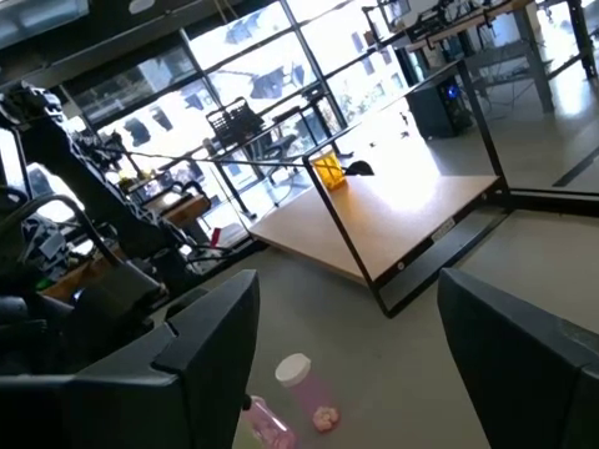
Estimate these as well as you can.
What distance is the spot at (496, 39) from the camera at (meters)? approx. 3.195 m
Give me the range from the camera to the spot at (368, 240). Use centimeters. approx. 47.5 cm
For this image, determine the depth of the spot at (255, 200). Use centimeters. approx. 324.8 cm
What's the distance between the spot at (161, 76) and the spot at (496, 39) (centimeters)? approx. 268.1 cm
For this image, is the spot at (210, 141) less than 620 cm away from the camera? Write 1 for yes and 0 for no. 1
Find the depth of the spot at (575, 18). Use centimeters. approx. 294.1 cm
